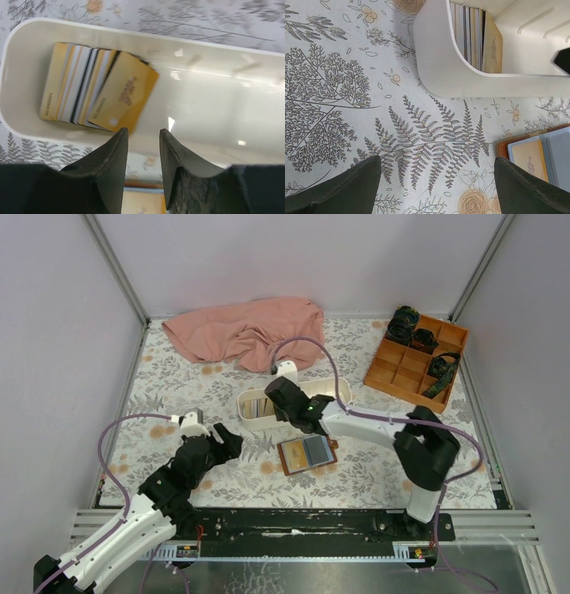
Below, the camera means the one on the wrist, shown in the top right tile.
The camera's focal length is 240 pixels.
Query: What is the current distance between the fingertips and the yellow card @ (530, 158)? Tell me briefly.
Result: Estimated at 0.187m.
